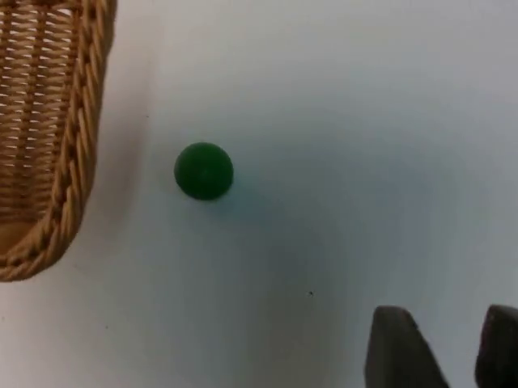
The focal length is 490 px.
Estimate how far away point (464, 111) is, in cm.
39.1
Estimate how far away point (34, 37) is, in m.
0.374
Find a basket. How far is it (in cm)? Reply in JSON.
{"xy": [54, 40], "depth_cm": 37.5}
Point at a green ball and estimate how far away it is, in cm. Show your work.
Pixel: (204, 169)
Endpoints: (175, 171), (233, 171)
Apparent span = 233 - 175 = 58 px
True span ≈ 4.4 cm
Distance from the camera = focal length × true span / apparent span = 490 × 4.4 / 58 = 37.2 cm
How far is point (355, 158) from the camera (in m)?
0.392
